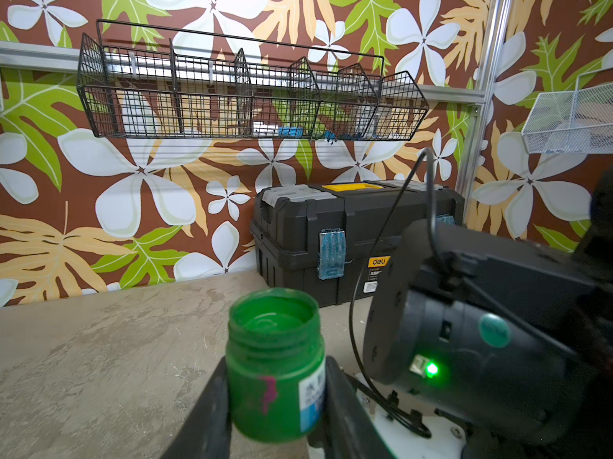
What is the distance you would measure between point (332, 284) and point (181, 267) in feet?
1.14

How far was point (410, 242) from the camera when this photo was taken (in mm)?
123

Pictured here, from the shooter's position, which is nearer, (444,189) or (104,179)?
(104,179)

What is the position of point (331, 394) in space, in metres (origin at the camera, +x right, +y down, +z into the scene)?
(0.007, 0.046, 0.079)

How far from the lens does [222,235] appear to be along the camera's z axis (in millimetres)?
585

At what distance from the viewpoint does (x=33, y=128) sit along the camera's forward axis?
1.281 ft

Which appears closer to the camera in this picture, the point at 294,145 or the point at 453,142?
the point at 294,145

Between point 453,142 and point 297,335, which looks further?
point 453,142

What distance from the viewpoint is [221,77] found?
0.47 m

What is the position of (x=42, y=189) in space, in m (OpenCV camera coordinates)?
(-0.478, -0.068, 0.417)

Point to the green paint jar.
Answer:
(274, 329)

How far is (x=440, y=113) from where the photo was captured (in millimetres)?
744

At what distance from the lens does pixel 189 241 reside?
0.56 m

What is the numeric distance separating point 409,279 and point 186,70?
511mm

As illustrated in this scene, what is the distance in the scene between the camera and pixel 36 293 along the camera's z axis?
17.93 inches

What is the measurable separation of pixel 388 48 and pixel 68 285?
0.86m

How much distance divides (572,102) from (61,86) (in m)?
0.99

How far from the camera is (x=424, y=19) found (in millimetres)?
645
